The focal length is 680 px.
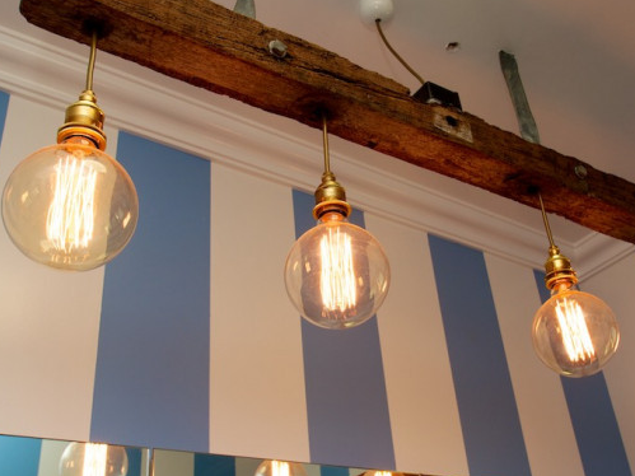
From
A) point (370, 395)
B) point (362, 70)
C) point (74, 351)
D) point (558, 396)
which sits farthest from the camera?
point (558, 396)

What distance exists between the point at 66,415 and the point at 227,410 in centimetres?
38

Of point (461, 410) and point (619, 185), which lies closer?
point (619, 185)

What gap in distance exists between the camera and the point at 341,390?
1.95 meters

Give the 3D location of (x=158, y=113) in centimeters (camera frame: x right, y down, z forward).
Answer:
(-46, -36, 203)

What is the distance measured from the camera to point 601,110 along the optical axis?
2.17m

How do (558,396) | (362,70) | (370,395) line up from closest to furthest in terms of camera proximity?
(362,70)
(370,395)
(558,396)

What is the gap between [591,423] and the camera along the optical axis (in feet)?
8.01

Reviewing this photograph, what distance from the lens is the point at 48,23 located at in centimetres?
115

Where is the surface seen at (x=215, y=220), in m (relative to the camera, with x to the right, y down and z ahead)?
(-0.30, -0.05, 2.02)

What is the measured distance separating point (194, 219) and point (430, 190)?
0.91 m

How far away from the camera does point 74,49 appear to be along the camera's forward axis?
1.89m

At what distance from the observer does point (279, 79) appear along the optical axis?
1259 millimetres

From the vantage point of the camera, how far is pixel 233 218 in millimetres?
2057

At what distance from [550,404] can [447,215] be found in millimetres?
773

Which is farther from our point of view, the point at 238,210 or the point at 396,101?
the point at 238,210

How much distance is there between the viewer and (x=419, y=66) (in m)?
2.00

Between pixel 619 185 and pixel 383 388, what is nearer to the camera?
pixel 619 185

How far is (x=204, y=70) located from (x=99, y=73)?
2.68ft

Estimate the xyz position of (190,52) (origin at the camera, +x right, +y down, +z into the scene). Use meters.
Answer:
(-0.22, -0.32, 1.20)

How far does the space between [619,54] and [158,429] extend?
1.65 metres

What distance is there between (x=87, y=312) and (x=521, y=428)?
1.44 metres

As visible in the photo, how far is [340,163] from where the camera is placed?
229cm
